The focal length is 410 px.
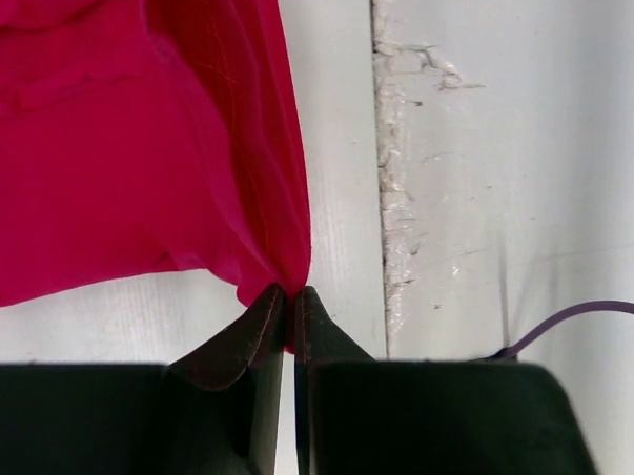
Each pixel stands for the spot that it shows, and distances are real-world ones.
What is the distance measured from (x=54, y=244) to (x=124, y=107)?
8.9 centimetres

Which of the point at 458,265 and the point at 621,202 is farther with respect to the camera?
the point at 621,202

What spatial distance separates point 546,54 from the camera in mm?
328

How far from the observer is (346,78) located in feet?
0.93

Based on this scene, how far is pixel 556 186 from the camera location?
1.153 ft

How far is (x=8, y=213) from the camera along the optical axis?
225 millimetres

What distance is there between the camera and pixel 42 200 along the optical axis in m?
0.23

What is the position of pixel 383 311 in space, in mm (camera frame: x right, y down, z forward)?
(51, 57, 319)

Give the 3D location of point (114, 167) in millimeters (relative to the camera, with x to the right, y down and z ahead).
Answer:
(-117, -40, 234)

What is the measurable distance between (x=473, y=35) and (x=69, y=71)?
0.888ft

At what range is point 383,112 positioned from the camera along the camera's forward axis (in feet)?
0.97

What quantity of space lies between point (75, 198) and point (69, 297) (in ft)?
0.21

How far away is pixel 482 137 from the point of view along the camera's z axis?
0.32 m

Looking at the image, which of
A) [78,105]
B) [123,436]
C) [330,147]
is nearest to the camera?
[123,436]

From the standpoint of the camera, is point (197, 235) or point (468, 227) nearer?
point (197, 235)

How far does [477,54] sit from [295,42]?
14.0 cm

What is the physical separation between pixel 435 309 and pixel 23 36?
1.053 feet

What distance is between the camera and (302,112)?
27.8 cm

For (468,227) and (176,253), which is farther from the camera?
(468,227)

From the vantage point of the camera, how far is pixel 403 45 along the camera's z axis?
0.954ft

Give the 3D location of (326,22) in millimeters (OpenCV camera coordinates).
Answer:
(6, -143, 274)

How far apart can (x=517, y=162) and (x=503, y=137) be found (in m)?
0.03

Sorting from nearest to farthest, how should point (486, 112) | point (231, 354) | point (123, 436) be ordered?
point (123, 436)
point (231, 354)
point (486, 112)
